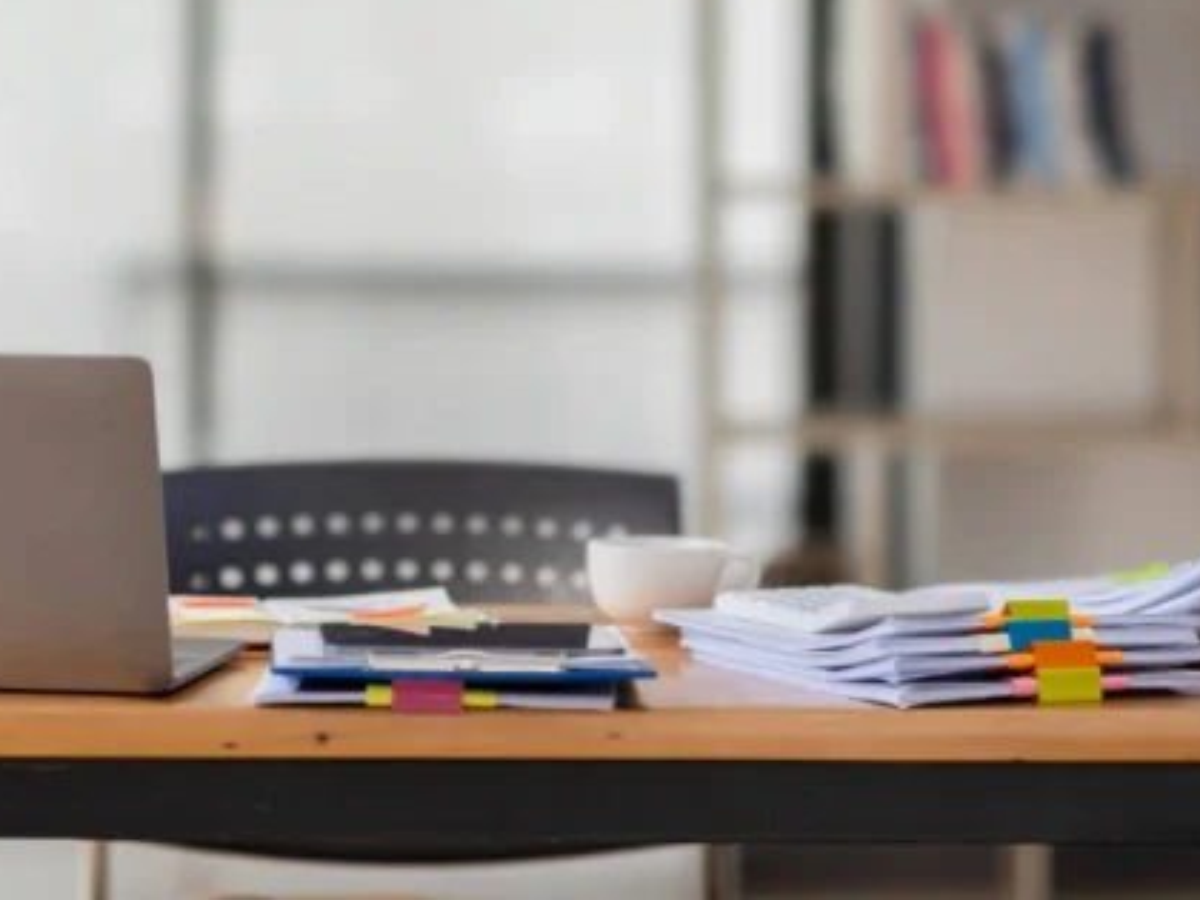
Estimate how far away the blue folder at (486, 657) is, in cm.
291.1
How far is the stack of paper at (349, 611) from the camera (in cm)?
328.9
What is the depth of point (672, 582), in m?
3.299
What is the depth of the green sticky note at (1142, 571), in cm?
326.7
